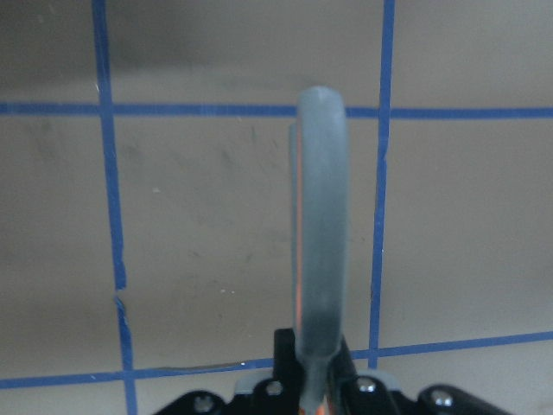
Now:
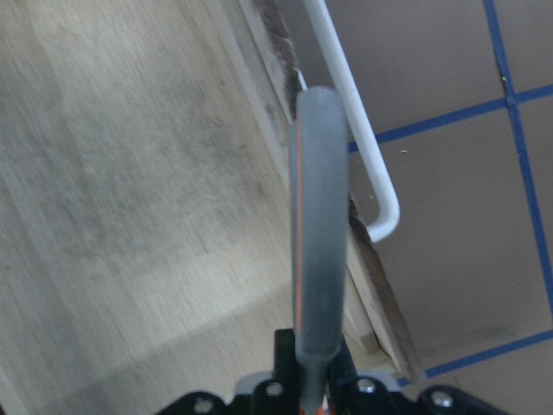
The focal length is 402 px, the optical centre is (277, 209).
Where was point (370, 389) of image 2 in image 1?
on the gripper
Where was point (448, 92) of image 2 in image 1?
out of view
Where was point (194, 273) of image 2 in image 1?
out of view
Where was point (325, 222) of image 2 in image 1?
moved
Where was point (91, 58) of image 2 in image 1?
out of view
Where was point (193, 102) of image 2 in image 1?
out of view
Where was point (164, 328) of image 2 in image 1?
out of view
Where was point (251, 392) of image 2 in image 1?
on the gripper
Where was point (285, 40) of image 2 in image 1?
out of view
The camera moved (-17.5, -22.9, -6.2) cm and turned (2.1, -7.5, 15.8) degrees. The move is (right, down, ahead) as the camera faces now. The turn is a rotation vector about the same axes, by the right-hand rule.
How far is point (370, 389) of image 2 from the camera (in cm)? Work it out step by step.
Same point in image 1: it moves with the camera, so can't triangulate
Depth ≈ 11.1 cm
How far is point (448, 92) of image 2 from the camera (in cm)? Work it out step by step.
Same point in image 1: out of view, so can't triangulate
Depth ≈ 37.6 cm
